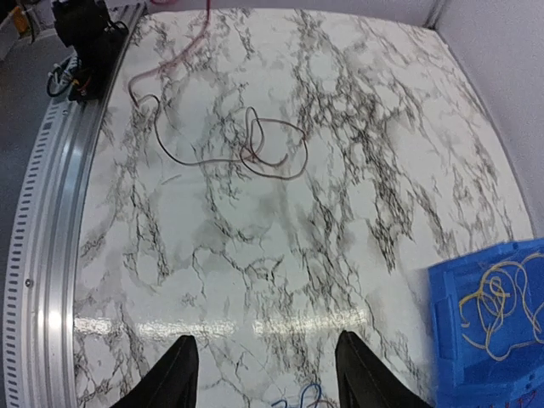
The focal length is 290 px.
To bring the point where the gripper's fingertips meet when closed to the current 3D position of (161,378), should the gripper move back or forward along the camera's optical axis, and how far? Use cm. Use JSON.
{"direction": "back", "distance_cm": 2.9}

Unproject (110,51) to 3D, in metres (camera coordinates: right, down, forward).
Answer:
(-0.272, -0.265, 0.420)

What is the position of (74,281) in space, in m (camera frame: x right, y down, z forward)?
(-0.233, 0.097, 0.297)

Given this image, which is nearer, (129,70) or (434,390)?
(434,390)

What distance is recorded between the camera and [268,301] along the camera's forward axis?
307 millimetres

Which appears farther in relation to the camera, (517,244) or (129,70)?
(129,70)

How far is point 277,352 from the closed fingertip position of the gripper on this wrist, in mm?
220

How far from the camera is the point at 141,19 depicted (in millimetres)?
505

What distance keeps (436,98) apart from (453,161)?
0.139 metres

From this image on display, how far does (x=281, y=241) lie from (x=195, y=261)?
0.101 metres

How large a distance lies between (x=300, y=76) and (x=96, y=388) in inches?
20.56

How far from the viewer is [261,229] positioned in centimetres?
33.9

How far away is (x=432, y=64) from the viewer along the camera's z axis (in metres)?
0.503

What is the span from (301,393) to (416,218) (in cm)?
26.2

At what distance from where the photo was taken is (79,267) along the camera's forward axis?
0.303 m

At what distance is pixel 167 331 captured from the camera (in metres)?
0.285

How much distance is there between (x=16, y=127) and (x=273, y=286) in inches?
20.25

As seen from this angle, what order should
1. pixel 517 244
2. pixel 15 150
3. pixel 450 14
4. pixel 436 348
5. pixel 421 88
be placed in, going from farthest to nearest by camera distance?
pixel 450 14, pixel 421 88, pixel 15 150, pixel 436 348, pixel 517 244

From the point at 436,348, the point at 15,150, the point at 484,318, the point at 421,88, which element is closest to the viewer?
the point at 436,348

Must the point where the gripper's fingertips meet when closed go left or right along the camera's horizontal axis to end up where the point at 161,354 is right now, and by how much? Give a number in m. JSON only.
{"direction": "left", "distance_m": 0.112}

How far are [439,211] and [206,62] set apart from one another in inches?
16.97

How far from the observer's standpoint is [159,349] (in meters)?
0.276

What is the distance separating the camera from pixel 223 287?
310 millimetres

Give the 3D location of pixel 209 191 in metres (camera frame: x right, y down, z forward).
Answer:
(-0.068, -0.013, 0.354)

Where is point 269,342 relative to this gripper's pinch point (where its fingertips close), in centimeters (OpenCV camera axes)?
(0.3, 9.8, 19.5)

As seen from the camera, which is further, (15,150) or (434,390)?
(15,150)

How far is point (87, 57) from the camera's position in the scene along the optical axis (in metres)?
0.394
